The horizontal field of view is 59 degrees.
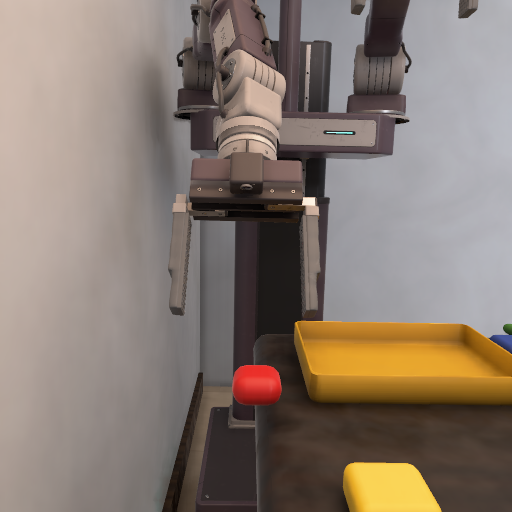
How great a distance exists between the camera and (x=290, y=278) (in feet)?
4.008

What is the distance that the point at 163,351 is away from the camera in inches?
45.01

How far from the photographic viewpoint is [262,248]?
1.207m

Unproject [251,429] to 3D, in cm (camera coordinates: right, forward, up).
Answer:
(-1.3, 128.0, -49.5)

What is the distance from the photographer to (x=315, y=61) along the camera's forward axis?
1132 mm

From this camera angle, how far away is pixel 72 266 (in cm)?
53.8

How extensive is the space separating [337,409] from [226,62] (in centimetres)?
39.1

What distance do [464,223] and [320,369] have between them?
1.719m

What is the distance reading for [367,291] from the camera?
2.008m

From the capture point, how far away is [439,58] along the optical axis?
1.847 m

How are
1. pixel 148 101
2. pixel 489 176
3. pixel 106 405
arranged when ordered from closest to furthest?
pixel 106 405, pixel 148 101, pixel 489 176

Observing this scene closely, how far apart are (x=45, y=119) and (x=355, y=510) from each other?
0.444m

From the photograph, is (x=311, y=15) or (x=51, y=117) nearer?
(x=51, y=117)

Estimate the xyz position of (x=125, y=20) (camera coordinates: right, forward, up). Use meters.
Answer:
(-0.216, 0.742, 0.389)

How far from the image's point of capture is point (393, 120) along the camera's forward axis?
94.1 cm

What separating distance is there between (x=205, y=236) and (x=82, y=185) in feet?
4.563

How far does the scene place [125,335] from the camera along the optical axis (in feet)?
2.562

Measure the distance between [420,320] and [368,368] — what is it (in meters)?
1.671

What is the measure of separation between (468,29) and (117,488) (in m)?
2.022

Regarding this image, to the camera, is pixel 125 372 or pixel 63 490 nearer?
pixel 63 490

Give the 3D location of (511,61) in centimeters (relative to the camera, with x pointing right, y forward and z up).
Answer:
(105.4, 185.3, 80.3)

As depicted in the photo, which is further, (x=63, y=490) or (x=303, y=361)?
(x=63, y=490)

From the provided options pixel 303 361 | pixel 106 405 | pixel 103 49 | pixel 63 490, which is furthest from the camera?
pixel 106 405
